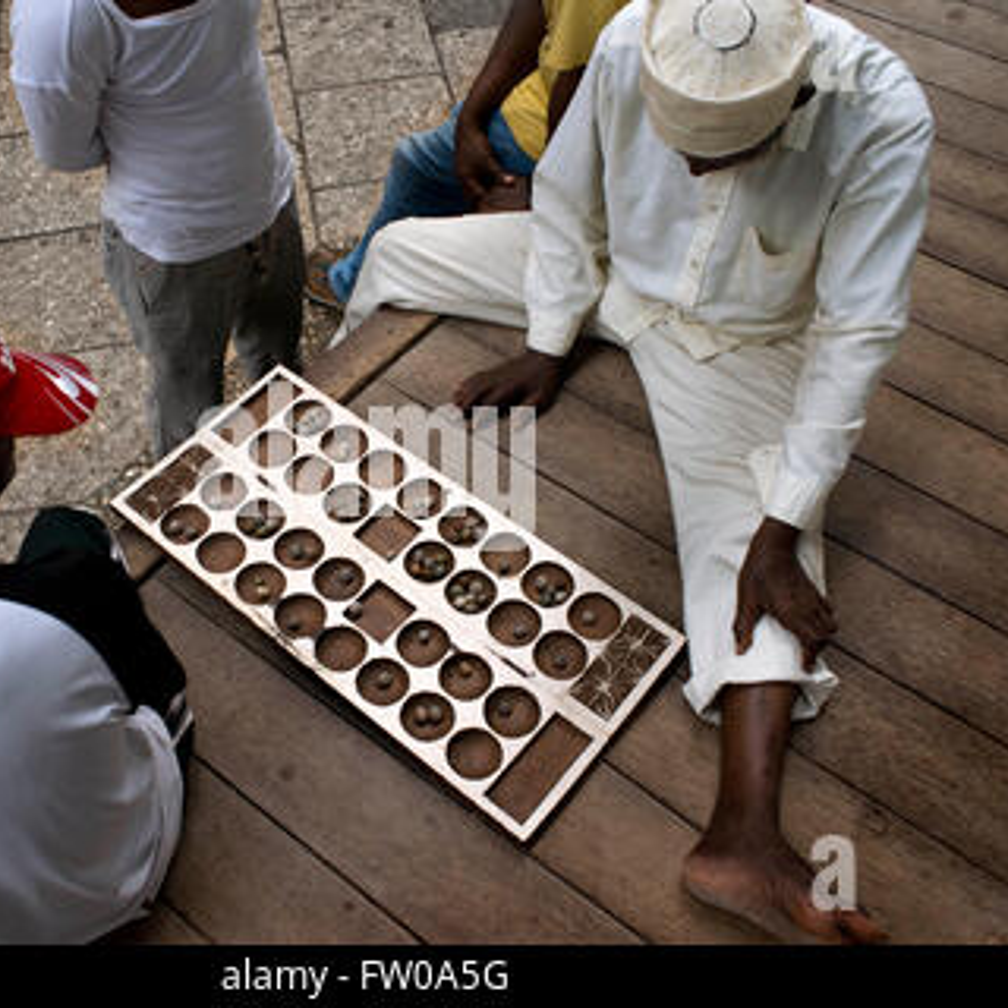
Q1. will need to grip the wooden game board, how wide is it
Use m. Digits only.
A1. 0.30

